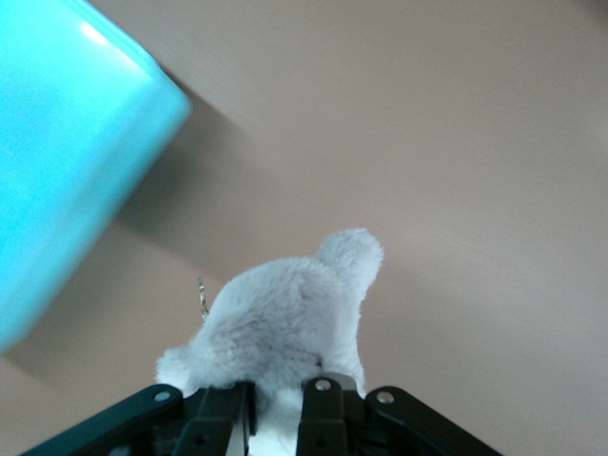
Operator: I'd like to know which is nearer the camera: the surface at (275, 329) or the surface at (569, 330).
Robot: The surface at (275, 329)
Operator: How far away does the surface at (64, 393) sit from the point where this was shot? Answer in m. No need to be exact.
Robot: Roughly 0.38 m
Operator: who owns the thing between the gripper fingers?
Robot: Can't tell who owns it from a photo.
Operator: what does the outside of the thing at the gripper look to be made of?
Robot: Soft, short-pile plush fabric.
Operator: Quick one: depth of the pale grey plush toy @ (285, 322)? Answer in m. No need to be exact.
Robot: Roughly 0.13 m
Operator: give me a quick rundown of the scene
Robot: A pale grey plush toy is at the black gripper fingers at the bottom of the view. A bright light blue object with rounded corners sits at the upper left, on a plain beige-grey surface. The rest of the surface looks clear.
